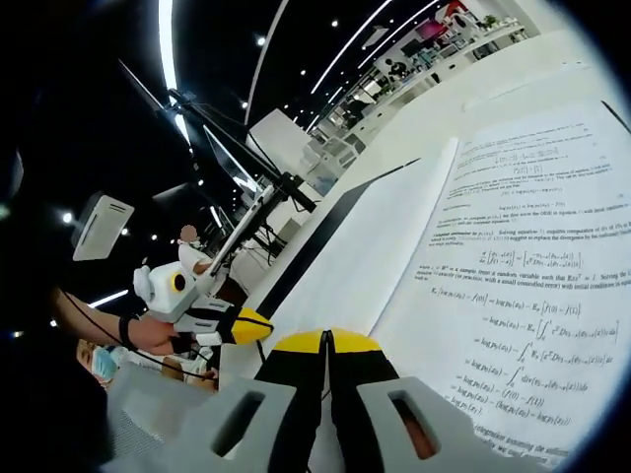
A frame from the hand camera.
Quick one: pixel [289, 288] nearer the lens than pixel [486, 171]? No
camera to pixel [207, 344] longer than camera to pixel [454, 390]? Yes
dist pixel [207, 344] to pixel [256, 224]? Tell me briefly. distance from pixel [207, 344] to pixel [256, 224] is roughly 40.3 cm
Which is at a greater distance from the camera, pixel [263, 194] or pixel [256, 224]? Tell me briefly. When pixel [263, 194] and pixel [256, 224] are compared by camera distance, the farther is pixel [256, 224].
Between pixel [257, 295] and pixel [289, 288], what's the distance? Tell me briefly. Measured in 3D, the distance from pixel [257, 295] to pixel [289, 288] is 16.9 cm.
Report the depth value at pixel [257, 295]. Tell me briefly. The depth of pixel [257, 295] is 43.5 cm.
